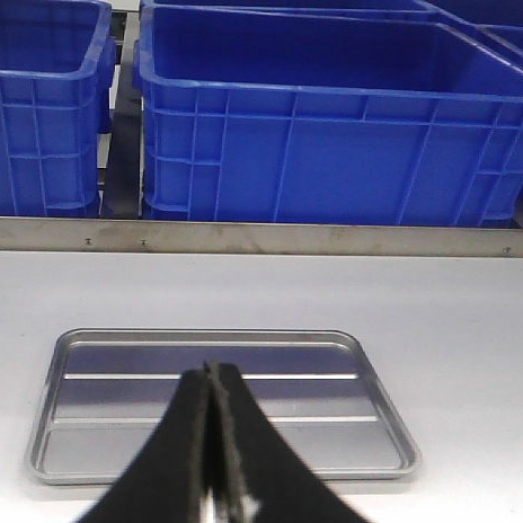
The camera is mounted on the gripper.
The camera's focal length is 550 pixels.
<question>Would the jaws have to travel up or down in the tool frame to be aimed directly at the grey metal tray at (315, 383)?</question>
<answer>down</answer>
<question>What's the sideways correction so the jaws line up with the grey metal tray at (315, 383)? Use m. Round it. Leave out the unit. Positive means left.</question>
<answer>-0.08</answer>
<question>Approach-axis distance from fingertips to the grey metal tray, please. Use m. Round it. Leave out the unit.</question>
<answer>0.25</answer>
